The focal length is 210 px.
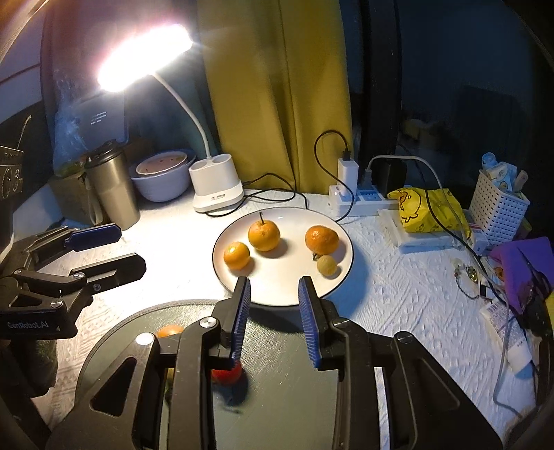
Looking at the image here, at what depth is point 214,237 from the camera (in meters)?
0.328

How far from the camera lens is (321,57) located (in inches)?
9.33

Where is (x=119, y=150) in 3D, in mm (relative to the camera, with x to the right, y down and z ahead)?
(-269, -133, 283)

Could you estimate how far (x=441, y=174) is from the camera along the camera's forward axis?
1.248 ft

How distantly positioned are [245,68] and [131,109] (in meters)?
0.330

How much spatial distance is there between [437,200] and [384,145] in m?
0.163

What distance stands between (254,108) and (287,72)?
8.5cm

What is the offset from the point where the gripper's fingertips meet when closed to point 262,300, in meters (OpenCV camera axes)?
(-0.013, 0.044, 0.097)

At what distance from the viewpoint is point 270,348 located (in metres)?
0.185

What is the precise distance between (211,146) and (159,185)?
12.9 cm

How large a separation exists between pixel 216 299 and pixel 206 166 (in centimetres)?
25.5

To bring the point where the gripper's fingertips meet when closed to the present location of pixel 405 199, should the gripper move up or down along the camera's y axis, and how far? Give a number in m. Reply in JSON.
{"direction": "up", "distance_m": 0.078}

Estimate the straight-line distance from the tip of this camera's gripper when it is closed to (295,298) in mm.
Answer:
110

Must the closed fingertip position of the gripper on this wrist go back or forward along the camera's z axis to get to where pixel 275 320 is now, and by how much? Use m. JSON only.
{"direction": "forward", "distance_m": 0.081}

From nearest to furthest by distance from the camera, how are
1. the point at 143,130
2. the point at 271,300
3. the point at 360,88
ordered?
the point at 271,300 < the point at 360,88 < the point at 143,130

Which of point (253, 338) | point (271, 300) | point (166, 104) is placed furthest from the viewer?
point (166, 104)

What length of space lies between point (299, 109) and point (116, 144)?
0.329 meters

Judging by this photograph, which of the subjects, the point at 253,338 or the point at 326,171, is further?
the point at 326,171

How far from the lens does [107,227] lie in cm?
15.6

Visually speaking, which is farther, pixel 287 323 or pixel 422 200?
pixel 422 200

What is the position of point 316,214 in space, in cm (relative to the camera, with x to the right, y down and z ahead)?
(6.4, -1.8, 31.3)

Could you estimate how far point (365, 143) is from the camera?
1.225ft

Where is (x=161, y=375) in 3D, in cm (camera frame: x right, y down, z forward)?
(-4.0, 5.2, 5.4)

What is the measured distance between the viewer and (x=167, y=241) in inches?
12.72

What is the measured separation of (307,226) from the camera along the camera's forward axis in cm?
31.3

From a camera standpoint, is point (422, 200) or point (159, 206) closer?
point (422, 200)

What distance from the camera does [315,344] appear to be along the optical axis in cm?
6.9
